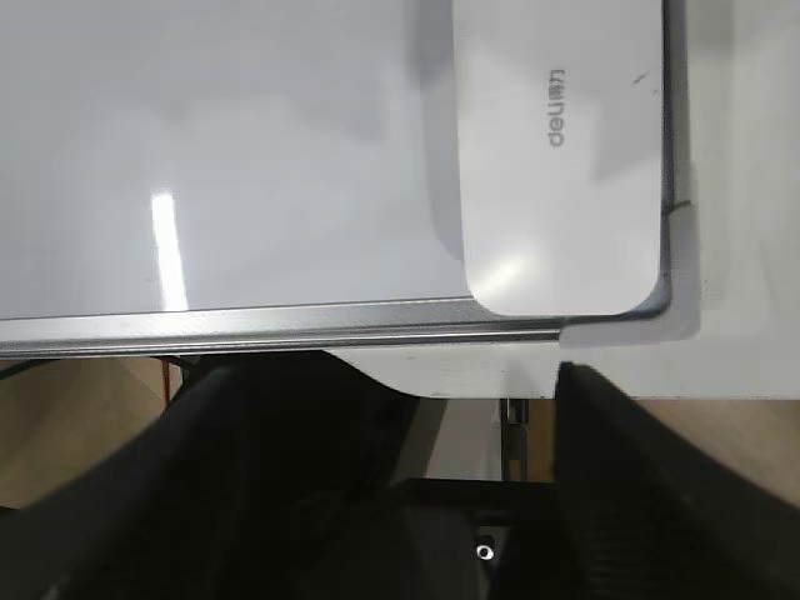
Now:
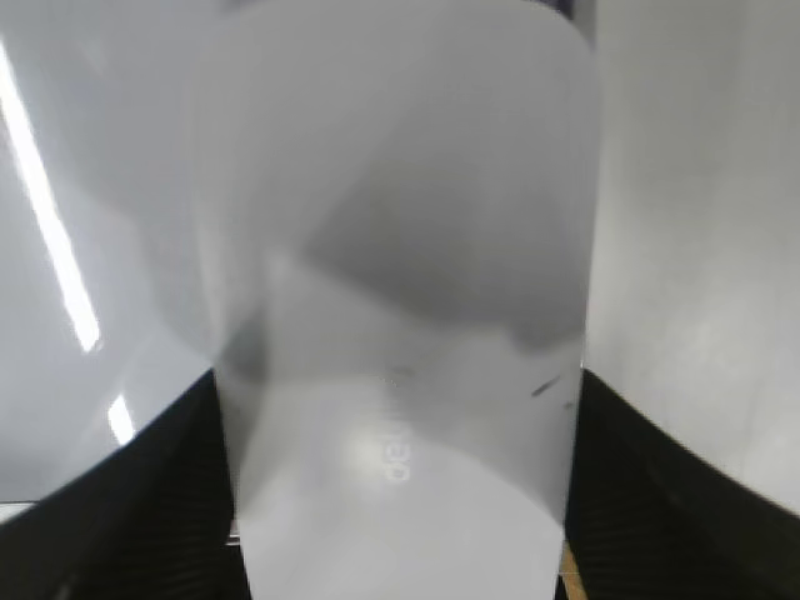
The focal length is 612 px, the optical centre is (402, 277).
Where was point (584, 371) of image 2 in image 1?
[673, 53]
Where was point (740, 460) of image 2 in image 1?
out of view
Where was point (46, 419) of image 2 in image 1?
[252, 236]
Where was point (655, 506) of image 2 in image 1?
on the gripper
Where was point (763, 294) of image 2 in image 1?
out of view
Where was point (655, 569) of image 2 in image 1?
on the gripper
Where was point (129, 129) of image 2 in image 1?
out of view
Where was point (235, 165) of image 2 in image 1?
out of view
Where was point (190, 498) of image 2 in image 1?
on the gripper
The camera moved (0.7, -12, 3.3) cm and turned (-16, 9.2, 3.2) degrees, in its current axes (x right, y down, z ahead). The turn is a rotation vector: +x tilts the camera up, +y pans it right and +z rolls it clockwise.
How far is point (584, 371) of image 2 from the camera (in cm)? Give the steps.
Match in image 1: (673, 53)
Lens distortion: small
Without the rotation = (673, 53) rotated by (16, -9.2, -3.2) degrees = (576, -162)
Disparity in y = -162 - 371 = -533 px
Pixels from centre = -162 - 277 = -439 px
Depth = (focal length × move down - pixels from centre × move ahead) / disparity = (612 × (-12) - (-439) × 3.3) / (-533) = (-7344 - (-1448.7)) / (-533) = -5895.3 / (-533) = 11.1 cm
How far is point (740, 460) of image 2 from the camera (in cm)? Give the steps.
Match in image 1: out of view, so can't triangulate
Estimated depth ≈ 20.0 cm
